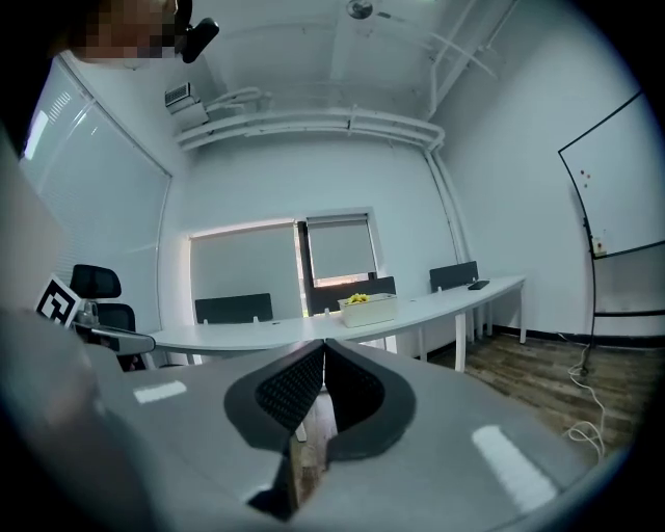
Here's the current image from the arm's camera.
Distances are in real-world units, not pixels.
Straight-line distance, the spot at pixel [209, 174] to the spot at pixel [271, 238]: 3.9 feet.
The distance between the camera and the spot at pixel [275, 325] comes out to 3.6 feet.
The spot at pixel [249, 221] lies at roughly 4.8 feet from the camera.
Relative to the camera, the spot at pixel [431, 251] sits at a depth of 5.3 feet.
